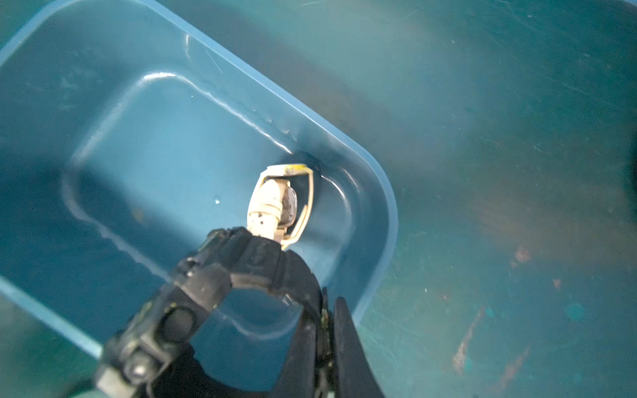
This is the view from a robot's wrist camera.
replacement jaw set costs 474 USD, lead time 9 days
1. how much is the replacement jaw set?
474 USD
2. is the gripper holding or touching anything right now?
can't tell, a jaw overlaps the cream item
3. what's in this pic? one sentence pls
A black gripper reaches over a blue plastic bin that has a small cream-coloured item, which looks like a watch, near one corner.
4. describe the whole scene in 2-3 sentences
A blue plastic bin with rounded corners sits on a worn, scuffed blue-green surface. Inside it is a small cream, looped item that looks like a watch. Black gripper parts come in from the bottom of the view, partly over the bin.
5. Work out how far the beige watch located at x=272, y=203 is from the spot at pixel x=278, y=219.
That's roughly 1.4 cm.
